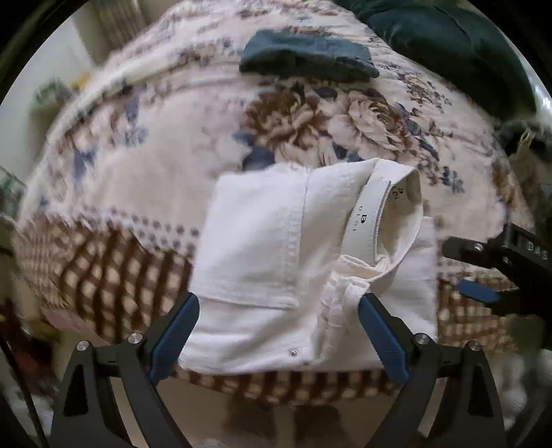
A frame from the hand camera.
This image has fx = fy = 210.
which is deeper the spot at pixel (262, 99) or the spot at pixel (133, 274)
spot at pixel (262, 99)
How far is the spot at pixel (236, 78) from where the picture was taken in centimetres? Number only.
33.4
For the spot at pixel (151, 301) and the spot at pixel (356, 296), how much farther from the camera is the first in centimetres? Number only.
9.8
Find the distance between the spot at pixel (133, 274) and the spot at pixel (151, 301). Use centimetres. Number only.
4.1
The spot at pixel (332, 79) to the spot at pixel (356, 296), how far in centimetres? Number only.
42.9
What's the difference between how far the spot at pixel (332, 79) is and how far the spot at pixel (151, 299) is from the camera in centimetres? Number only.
13.3
